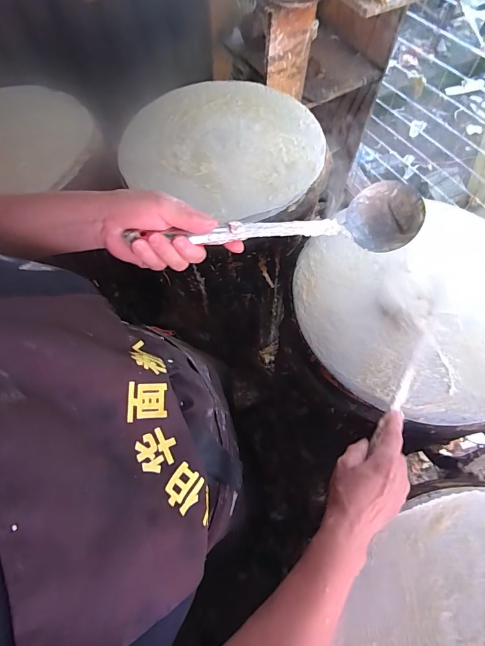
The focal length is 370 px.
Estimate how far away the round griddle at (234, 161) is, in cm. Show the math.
Opposite edges: (117, 152), (325, 152)
Real span ≈ 38.9 cm
Span in the image = 325 − 117 = 208 px
Distance = focal length × real span / span in the image = 370 × 38.9 / 208 = 69.2 cm
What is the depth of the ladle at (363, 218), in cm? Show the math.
Opposite edges: (162, 233), (418, 233)
Real span ≈ 29.0 cm
Span in the image = 418 − 162 = 256 px
Distance = focal length × real span / span in the image = 370 × 29.0 / 256 = 41.9 cm
